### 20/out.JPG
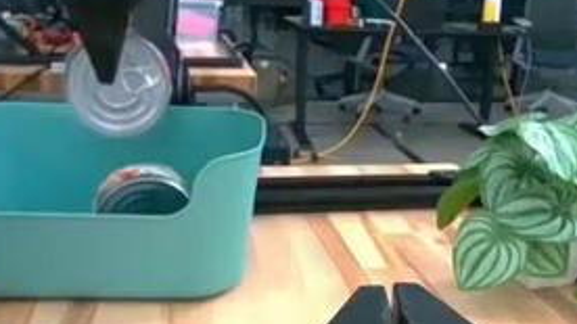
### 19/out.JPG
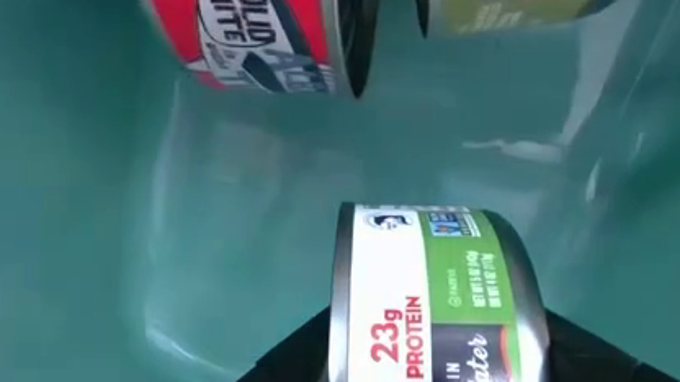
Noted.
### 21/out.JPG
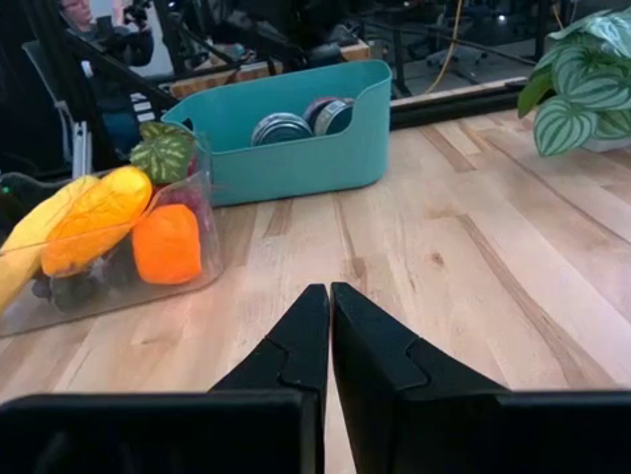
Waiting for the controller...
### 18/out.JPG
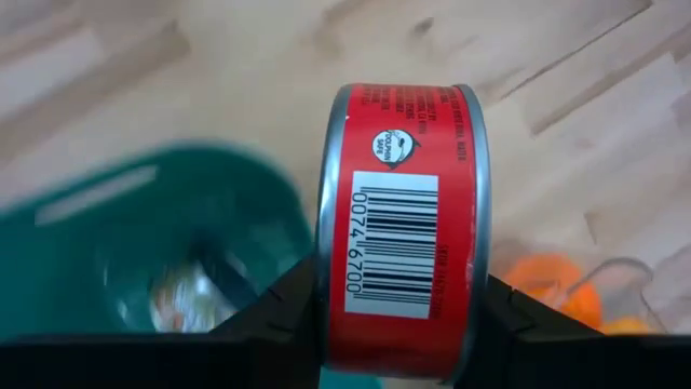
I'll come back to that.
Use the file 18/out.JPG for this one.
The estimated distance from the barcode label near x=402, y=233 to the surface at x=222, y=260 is 24.2 cm.
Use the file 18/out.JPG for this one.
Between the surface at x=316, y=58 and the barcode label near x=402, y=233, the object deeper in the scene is the surface at x=316, y=58.
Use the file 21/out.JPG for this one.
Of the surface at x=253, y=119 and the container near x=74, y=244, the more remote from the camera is the surface at x=253, y=119.
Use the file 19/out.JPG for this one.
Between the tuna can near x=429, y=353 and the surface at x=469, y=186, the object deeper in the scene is the surface at x=469, y=186.
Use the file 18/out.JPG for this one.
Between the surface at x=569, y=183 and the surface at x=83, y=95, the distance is 40.4 cm.
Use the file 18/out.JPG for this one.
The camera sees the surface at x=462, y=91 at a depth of 8.6 cm.
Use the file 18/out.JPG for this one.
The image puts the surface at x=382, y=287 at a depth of 6.8 cm.
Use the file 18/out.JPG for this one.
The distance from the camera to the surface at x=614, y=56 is 31.1 cm.
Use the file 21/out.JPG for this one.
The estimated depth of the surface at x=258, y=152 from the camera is 49.0 cm.
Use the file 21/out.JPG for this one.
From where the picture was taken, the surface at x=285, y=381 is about 6.1 cm away.
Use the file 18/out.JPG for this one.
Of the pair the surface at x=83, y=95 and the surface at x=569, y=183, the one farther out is the surface at x=569, y=183.
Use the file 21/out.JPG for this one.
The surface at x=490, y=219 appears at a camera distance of 41.3 cm.
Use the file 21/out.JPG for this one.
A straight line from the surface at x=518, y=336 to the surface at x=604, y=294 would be 7.5 cm long.
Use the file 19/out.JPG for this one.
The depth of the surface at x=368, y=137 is 17.9 cm.
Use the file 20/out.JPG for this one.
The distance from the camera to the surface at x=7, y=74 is 162.4 cm.
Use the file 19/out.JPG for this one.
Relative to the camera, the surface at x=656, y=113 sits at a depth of 16.2 cm.
